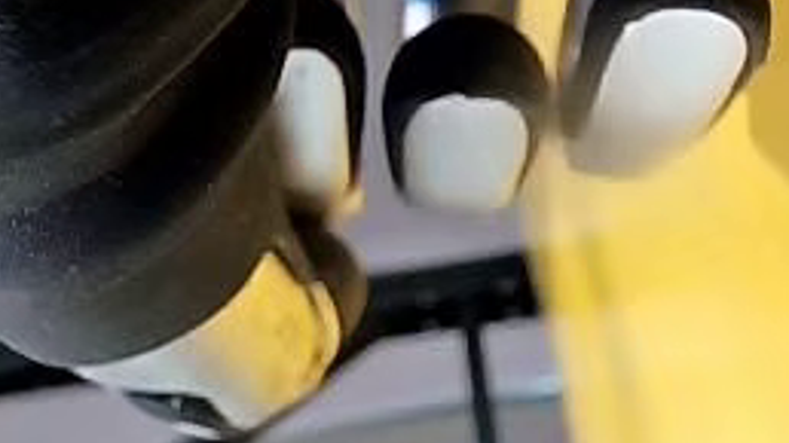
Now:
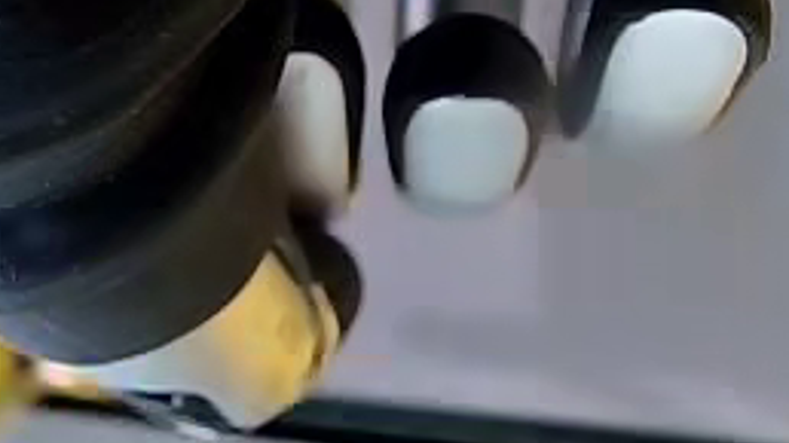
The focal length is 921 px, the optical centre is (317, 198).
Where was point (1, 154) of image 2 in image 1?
on the gripper
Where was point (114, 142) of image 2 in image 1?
on the gripper
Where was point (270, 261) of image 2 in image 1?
on the gripper
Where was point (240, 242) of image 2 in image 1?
on the gripper
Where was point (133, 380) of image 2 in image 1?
on the gripper
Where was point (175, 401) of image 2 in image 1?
on the gripper
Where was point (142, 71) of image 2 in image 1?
on the gripper
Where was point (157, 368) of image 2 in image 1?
on the gripper
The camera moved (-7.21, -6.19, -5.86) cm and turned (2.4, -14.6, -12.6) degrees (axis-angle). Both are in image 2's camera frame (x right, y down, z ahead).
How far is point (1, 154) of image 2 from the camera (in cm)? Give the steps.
Match in image 1: it moves with the camera, so can't triangulate
Depth ≈ 6.3 cm
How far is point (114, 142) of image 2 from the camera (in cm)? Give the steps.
Match in image 1: it moves with the camera, so can't triangulate
Depth ≈ 7.1 cm
